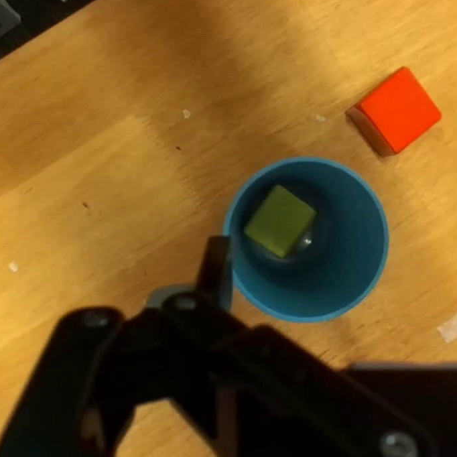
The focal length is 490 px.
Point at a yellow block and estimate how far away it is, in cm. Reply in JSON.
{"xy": [281, 222], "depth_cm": 29.1}
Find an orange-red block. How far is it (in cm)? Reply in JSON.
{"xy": [399, 112], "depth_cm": 30.2}
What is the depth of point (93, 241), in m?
0.323
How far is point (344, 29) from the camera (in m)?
0.330
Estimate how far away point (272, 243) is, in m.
0.295
